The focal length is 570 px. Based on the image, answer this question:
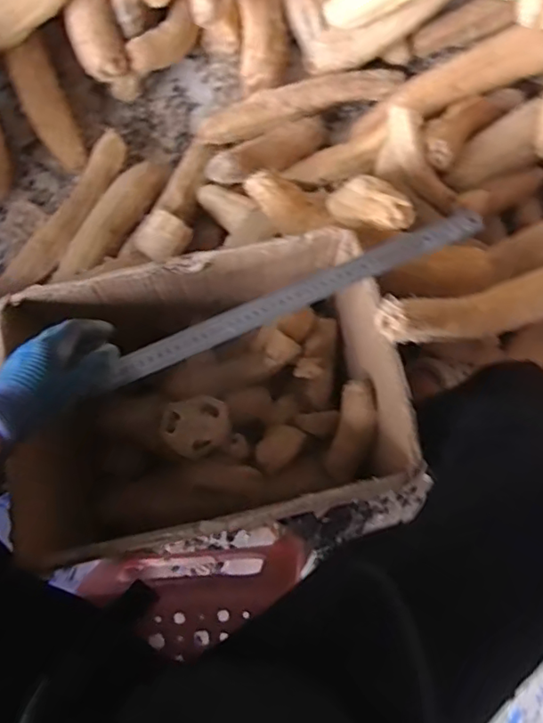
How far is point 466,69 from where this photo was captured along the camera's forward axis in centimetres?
90.5

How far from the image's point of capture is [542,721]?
0.807 meters

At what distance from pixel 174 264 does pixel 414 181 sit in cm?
42.2

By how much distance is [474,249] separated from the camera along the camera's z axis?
0.755 metres

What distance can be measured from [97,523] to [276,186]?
1.802ft

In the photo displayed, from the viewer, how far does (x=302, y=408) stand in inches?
28.65

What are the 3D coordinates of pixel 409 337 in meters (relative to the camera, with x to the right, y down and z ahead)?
(0.142, -0.025, 0.580)

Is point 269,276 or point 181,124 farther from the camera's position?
point 181,124

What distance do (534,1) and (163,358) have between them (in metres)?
0.720

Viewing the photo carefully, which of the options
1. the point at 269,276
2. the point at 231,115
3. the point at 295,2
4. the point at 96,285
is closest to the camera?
the point at 96,285

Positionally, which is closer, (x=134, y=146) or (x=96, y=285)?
(x=96, y=285)

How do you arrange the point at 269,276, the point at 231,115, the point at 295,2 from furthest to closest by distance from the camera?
the point at 295,2
the point at 231,115
the point at 269,276

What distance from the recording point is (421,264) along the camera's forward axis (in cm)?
74.2

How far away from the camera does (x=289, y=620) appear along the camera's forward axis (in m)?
0.520

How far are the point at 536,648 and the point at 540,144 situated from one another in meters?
0.736

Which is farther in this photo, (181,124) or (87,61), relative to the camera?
(181,124)

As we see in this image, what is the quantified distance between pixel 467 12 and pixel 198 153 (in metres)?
0.555

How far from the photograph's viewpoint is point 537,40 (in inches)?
34.86

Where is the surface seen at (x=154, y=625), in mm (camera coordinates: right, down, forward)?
(-123, 276, 599)

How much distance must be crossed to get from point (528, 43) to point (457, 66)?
0.365ft

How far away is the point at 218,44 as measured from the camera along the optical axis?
1.013 m

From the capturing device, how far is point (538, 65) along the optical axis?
0.914 m

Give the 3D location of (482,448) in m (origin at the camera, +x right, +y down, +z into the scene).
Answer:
(0.193, 0.079, 0.518)
